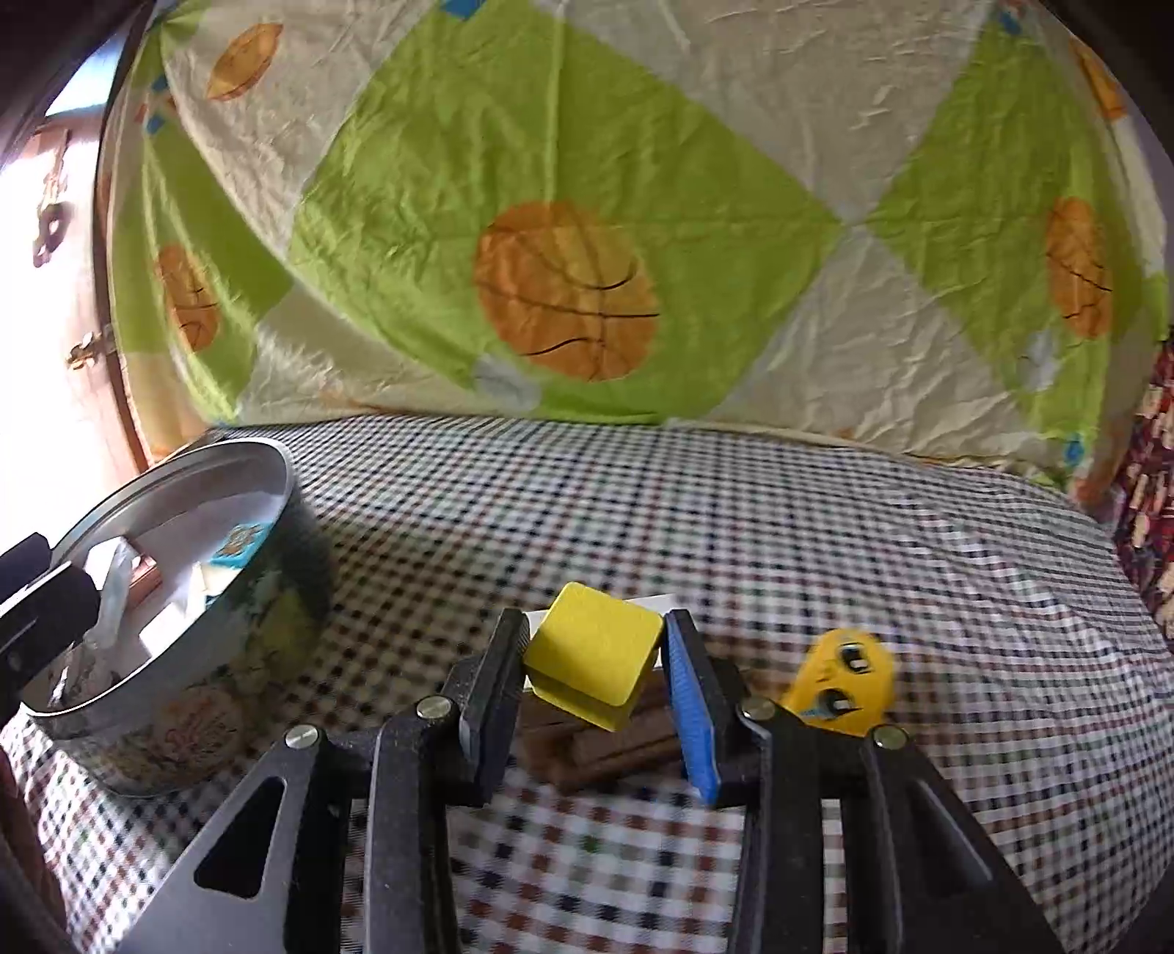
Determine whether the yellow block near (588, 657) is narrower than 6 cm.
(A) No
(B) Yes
B
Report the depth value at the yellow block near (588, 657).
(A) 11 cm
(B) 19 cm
A
